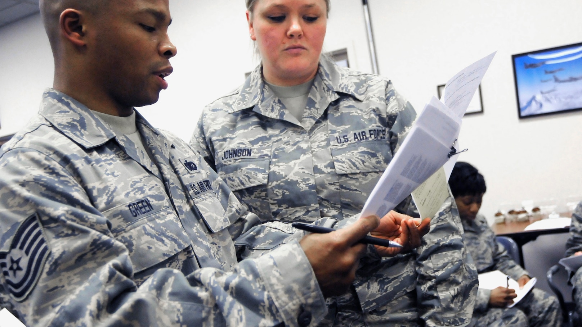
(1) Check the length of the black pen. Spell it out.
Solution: sixteen centimetres
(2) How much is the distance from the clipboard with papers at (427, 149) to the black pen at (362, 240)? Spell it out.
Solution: seventeen centimetres
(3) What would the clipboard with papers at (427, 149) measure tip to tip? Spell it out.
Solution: thirty centimetres
